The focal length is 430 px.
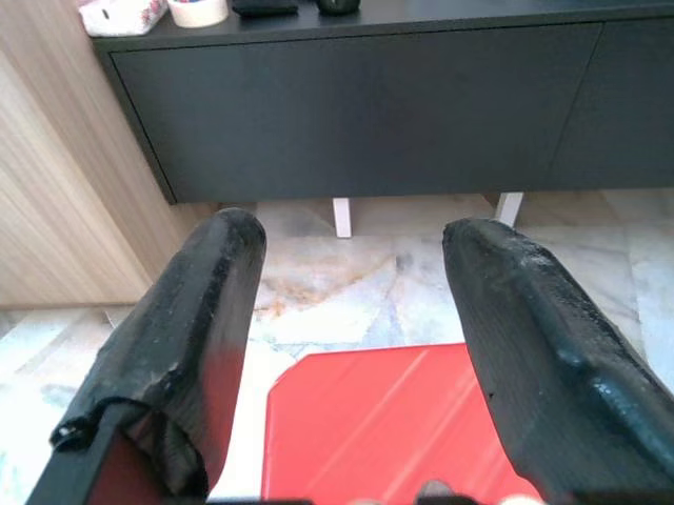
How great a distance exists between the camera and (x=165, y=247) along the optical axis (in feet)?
2.866

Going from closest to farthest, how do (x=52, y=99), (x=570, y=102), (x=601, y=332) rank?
(x=601, y=332) → (x=52, y=99) → (x=570, y=102)

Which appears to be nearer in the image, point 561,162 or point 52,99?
point 52,99

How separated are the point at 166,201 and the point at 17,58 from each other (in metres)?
0.385

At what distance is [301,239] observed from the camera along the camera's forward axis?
3.553ft

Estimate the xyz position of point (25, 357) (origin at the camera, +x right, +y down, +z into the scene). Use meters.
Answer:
(-0.666, 0.243, 0.911)

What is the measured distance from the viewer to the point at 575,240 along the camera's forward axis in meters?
1.003

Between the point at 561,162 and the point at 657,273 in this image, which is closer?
the point at 561,162

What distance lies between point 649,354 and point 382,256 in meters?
0.566

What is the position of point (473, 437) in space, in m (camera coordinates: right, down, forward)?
(0.107, 0.148, 0.322)

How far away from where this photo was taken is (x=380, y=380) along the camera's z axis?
14.24 inches

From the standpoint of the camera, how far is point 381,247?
1041 millimetres

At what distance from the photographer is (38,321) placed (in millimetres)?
973

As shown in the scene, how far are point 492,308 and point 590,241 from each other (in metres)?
1.092

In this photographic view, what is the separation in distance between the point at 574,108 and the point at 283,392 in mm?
669

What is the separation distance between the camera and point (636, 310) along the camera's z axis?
0.866 m

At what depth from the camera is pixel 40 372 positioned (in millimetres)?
883

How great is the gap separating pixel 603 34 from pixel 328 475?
2.308ft

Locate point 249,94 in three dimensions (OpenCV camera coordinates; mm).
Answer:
(-144, -256, 715)

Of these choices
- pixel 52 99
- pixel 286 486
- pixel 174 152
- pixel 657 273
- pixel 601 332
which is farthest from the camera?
pixel 657 273

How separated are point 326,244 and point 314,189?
235 millimetres

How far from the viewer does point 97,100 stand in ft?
2.209

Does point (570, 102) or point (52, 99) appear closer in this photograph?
point (52, 99)
